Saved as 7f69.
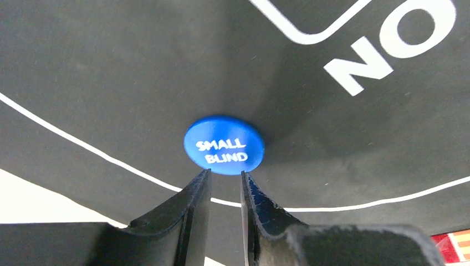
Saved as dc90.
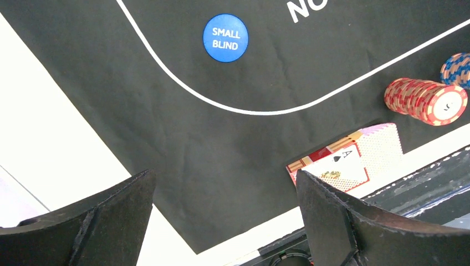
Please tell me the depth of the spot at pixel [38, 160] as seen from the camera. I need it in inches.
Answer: 11.4 in
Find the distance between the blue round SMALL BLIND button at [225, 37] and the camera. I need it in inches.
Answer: 10.0 in
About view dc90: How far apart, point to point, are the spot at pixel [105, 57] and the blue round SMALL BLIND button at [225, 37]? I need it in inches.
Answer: 5.2 in
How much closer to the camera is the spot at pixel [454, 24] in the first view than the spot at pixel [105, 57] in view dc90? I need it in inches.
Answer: 6.8 in
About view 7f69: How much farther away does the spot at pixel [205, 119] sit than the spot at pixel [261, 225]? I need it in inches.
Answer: 2.5 in
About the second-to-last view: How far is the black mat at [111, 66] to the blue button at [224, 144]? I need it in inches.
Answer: 2.8 in
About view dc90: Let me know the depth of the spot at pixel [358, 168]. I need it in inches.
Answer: 11.9 in
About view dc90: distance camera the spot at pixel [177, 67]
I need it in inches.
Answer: 10.4 in
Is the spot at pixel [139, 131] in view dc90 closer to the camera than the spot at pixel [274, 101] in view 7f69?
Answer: no
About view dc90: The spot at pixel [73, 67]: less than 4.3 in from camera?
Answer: no
